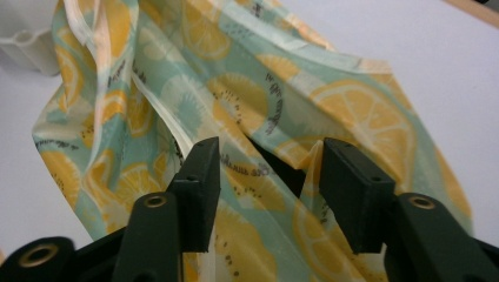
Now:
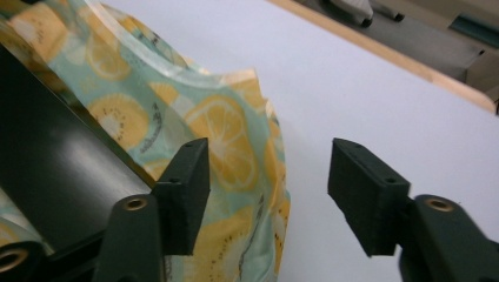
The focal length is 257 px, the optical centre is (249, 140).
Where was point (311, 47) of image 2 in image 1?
[436, 28]
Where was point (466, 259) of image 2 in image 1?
on the gripper
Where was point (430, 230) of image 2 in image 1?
on the gripper
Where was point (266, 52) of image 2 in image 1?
[384, 31]
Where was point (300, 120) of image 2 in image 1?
[419, 109]
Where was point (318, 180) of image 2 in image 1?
hidden
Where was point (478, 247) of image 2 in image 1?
on the gripper
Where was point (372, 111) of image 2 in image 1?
out of view
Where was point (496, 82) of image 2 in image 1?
out of view
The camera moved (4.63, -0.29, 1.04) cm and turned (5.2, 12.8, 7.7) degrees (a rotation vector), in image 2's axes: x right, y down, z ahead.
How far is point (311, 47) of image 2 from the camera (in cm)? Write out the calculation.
Match in image 1: (436, 28)
Lens distortion: small
With the camera's turn undone = (436, 28) rotated by (-5.2, -12.8, -7.7) degrees = (343, 49)
Parallax in x = 343 − 311 = 32 px
Pixels from centre = 343 − 249 = 94 px
Depth = (focal length × move right − pixels from centre × move ahead) / parallax = (257 × 4.63 − 94 × 1.04) / 32 = (1189.91 − 97.76) / 32 = 1092.15 / 32 = 34.1 cm
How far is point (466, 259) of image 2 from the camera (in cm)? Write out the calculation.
Match in image 1: it moves with the camera, so can't triangulate
Estimated depth ≈ 5.0 cm
